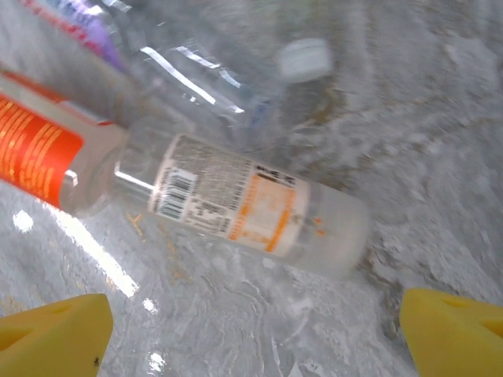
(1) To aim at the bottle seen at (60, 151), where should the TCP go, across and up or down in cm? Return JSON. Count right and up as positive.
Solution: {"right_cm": -9.5, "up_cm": 2.5}
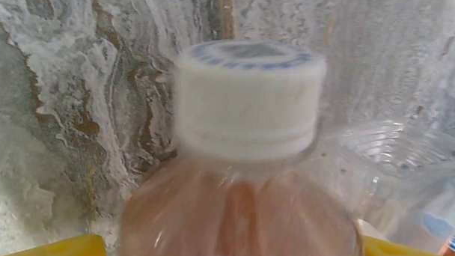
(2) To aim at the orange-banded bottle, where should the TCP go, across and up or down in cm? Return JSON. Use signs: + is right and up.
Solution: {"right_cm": 0.3, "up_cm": 0.5}
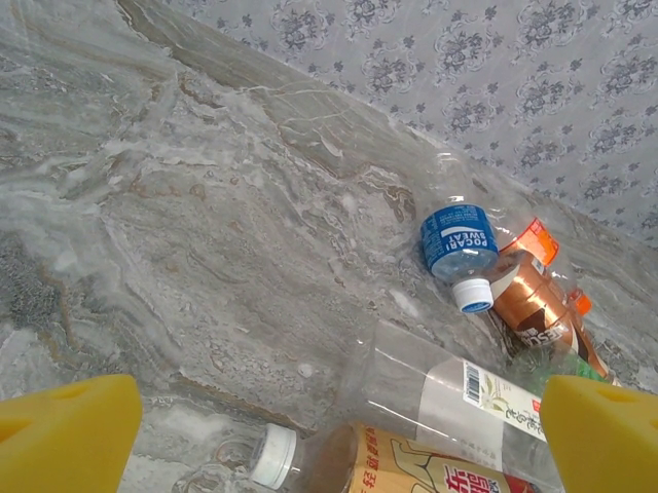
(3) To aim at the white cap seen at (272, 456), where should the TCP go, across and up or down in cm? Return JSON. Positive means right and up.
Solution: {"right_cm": -3.4, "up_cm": -11.8}
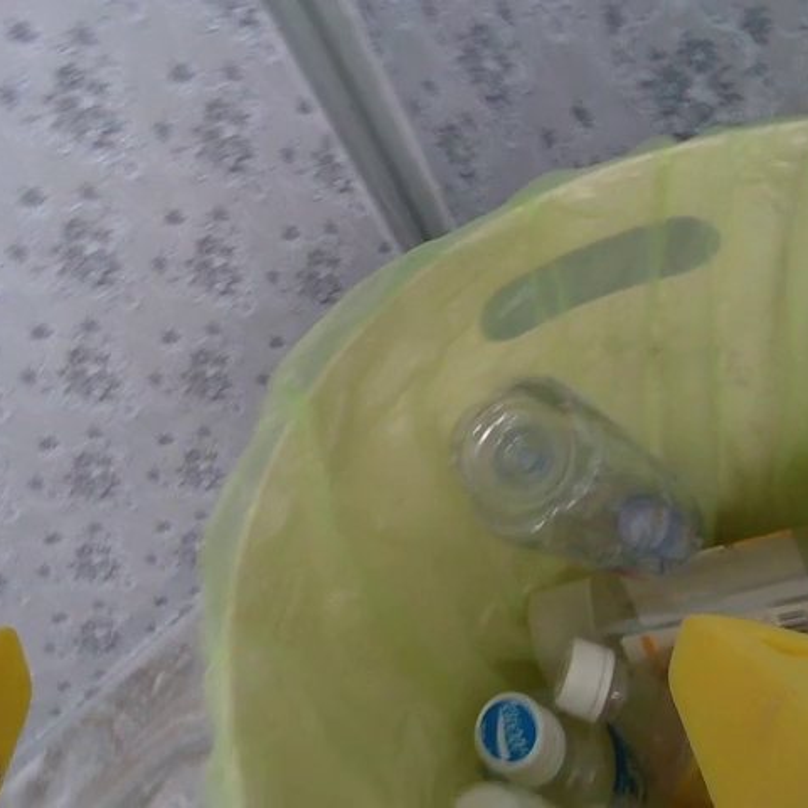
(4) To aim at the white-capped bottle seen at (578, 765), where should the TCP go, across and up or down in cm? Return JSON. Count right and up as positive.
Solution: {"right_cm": 9.6, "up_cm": -17.4}
